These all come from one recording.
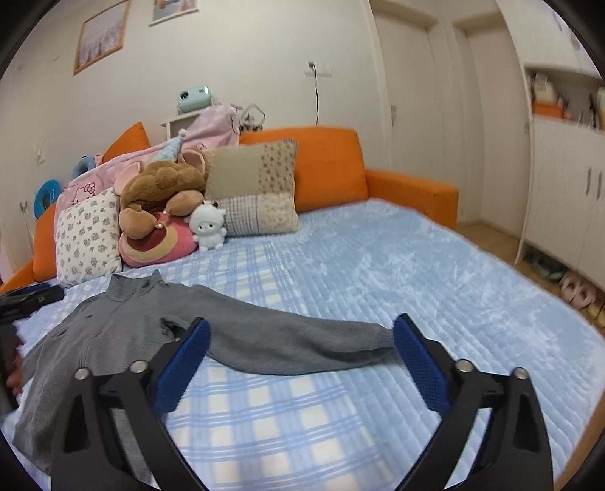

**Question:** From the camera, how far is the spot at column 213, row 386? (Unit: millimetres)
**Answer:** Maybe 270 mm.

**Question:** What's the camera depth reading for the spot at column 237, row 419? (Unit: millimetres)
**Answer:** It's about 223 mm away.

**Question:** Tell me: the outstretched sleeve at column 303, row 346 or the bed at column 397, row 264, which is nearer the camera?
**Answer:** It's the outstretched sleeve.

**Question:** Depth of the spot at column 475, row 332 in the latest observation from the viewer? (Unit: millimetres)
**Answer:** I'd estimate 275 mm.

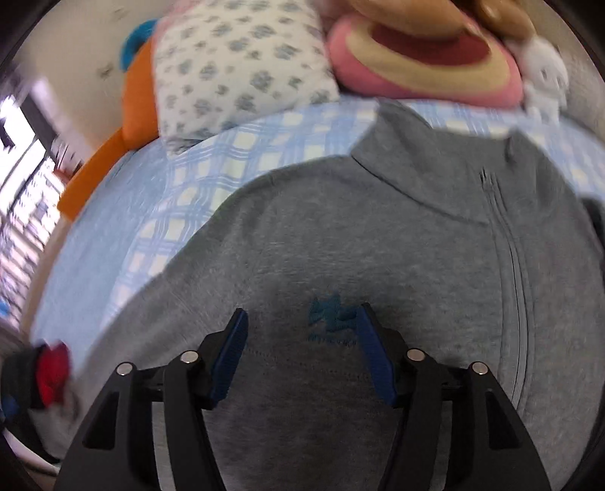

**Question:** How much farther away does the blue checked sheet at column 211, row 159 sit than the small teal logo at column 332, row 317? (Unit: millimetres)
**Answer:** Looks like 164 mm.

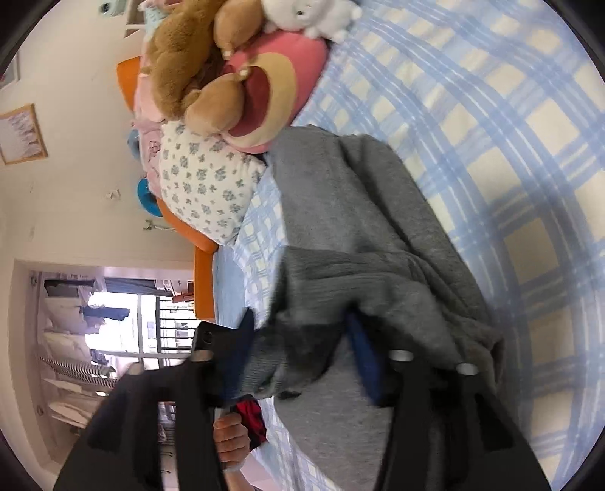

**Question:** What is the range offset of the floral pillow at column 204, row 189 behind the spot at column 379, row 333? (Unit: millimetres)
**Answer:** Approximately 505 mm.

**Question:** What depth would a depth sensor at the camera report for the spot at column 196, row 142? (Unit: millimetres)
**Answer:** That's 540 mm.

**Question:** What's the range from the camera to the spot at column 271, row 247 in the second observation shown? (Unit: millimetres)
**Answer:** Roughly 167 mm from the viewpoint.

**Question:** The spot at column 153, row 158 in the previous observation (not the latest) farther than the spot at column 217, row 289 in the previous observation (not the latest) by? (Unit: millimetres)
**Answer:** Roughly 340 mm farther from the camera.

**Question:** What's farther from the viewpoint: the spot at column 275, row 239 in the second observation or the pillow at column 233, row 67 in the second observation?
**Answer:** the pillow at column 233, row 67 in the second observation

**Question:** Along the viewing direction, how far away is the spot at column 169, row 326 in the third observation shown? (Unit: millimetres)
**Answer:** The depth is 2627 mm.

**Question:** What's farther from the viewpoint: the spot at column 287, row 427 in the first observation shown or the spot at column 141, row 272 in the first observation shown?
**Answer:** The spot at column 141, row 272 in the first observation shown, by depth.

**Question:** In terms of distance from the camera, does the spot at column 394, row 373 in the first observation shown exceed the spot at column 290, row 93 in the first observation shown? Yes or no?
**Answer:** no

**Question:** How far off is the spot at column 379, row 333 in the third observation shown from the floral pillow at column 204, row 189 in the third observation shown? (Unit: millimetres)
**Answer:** 628 mm or so.

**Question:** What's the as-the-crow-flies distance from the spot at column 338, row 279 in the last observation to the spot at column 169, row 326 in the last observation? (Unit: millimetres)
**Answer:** It comes to 3241 mm.

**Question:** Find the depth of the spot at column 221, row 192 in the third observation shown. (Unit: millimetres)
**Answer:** It's about 591 mm away.

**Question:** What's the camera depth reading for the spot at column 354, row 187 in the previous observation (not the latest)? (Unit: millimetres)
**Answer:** Roughly 172 mm.

